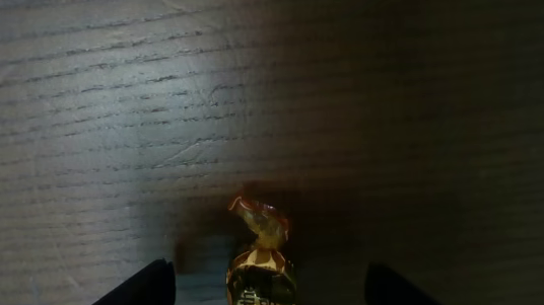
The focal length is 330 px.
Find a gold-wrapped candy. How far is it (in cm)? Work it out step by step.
Location: (261, 284)
Edge pixels: (229, 266), (291, 266)
Apparent size = 291 - 229 = 62 px
Real size ~ 1.7 cm
Distance = focal length * real size / apparent size = 330 * 1.7 / 62 = 9.0 cm
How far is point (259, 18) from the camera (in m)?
0.088
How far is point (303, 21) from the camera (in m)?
0.089
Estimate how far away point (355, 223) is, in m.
0.104
